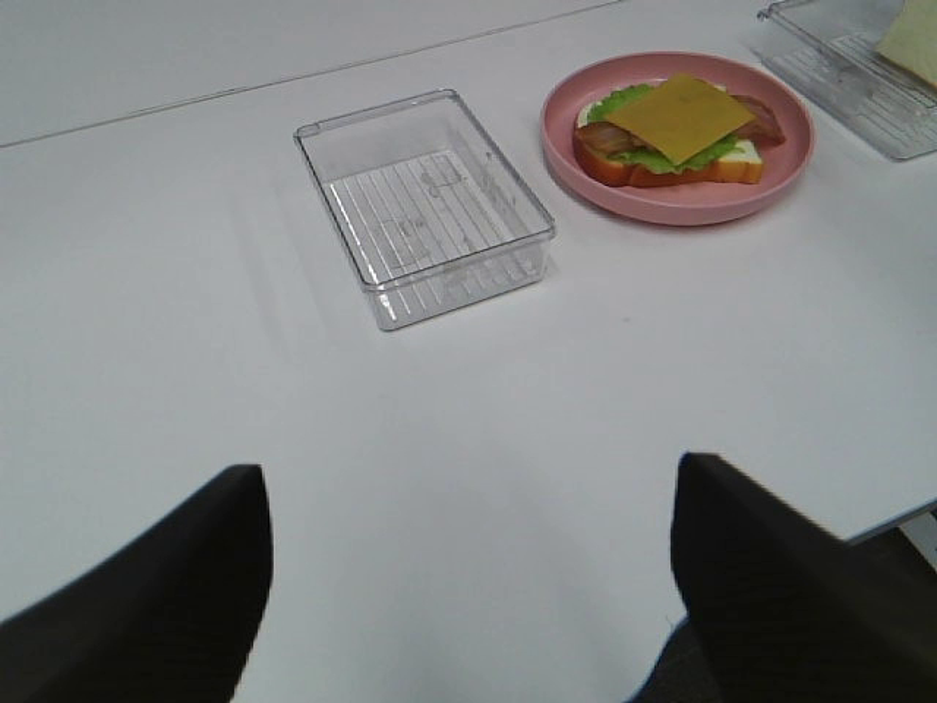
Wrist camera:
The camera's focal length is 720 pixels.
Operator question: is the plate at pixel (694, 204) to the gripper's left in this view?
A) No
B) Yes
A
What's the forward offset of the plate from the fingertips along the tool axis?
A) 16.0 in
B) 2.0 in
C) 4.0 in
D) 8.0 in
A
